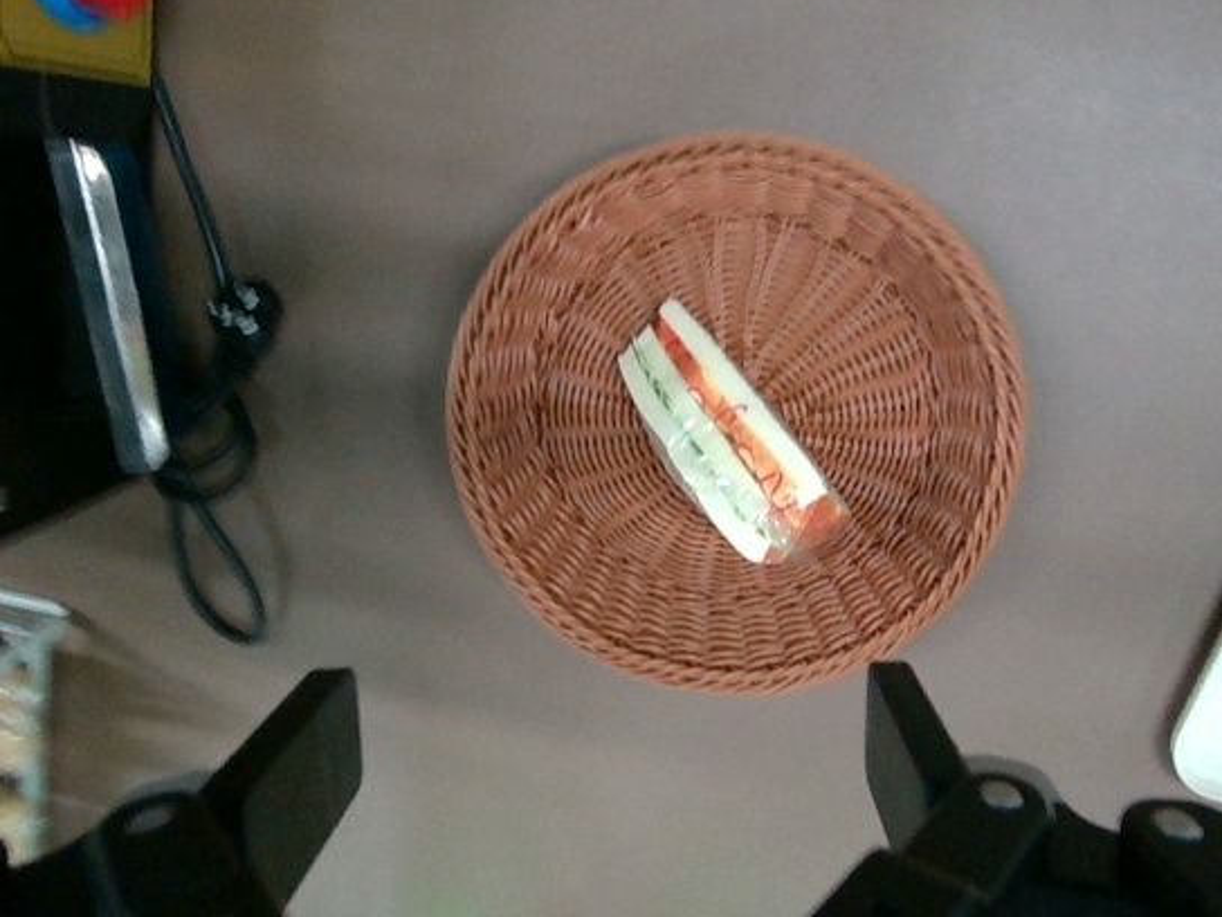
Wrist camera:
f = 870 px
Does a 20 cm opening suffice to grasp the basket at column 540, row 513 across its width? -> No
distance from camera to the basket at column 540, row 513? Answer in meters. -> It's 0.483 m away.
